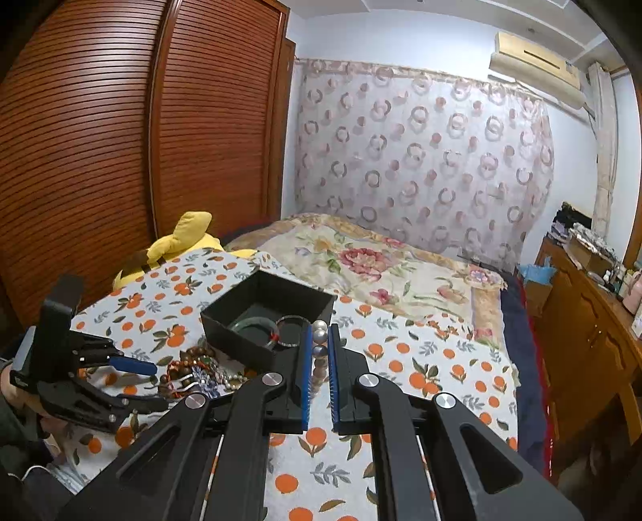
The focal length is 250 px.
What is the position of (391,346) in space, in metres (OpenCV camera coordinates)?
(0.104, 0.109, 0.335)

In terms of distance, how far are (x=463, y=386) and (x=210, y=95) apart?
123.9 centimetres

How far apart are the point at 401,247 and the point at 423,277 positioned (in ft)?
0.970

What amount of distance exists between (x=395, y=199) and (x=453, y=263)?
0.932 m

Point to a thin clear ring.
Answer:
(290, 330)

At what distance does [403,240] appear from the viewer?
2.093 metres

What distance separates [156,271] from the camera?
0.434 meters

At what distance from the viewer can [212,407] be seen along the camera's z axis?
68 mm

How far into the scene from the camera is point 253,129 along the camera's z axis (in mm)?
1108

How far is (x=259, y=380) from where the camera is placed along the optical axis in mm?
77

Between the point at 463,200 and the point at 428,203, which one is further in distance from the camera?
the point at 428,203

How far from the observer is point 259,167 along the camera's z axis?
1.266 meters

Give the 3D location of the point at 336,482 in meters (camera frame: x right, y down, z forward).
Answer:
(0.015, 0.199, 0.168)

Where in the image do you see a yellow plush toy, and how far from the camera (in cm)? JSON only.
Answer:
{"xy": [185, 240], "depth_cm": 65.4}

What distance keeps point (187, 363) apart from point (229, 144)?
3.551 ft

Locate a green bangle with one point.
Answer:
(252, 327)

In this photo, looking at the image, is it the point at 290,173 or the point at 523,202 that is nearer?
the point at 523,202

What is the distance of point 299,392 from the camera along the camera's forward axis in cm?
7.6

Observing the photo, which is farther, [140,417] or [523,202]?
[523,202]

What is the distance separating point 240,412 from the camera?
0.062 m
